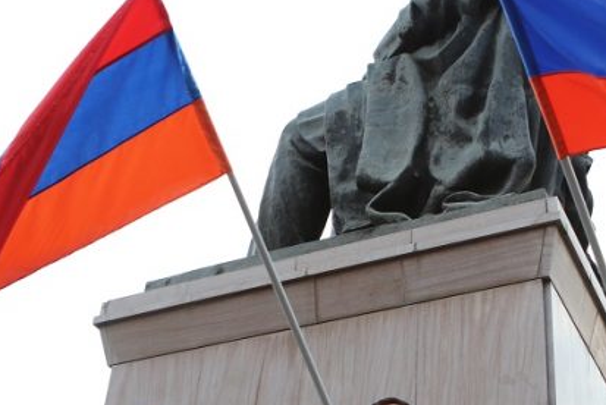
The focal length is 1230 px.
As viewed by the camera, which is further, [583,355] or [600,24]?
[583,355]

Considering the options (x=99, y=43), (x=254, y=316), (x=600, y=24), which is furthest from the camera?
(x=254, y=316)

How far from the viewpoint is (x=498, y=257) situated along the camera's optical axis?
665cm

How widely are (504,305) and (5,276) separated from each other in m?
2.55

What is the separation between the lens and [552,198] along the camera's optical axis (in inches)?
263

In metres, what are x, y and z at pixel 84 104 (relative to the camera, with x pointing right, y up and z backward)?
(-1.07, 0.47, -6.17)

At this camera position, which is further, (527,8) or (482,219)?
(482,219)

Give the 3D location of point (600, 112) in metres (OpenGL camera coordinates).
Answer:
(1.21, 0.37, -5.01)

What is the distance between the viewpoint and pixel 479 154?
776cm

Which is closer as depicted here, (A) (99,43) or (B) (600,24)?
(B) (600,24)

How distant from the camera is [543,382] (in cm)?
607

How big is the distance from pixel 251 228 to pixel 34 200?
127 cm

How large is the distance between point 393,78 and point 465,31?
590 mm

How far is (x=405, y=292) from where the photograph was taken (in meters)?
6.91

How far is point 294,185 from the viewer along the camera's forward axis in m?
8.79

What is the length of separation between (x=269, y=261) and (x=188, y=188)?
0.73m

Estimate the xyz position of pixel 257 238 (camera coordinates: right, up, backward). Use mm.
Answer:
(-193, -155, -5274)

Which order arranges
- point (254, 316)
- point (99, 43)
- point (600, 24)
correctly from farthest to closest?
point (254, 316) → point (99, 43) → point (600, 24)

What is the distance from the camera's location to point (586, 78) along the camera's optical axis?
5074 mm

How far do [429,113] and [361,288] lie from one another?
5.74ft

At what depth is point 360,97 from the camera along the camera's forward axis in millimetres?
8861

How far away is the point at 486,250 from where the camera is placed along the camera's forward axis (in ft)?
22.0

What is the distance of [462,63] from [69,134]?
325 centimetres
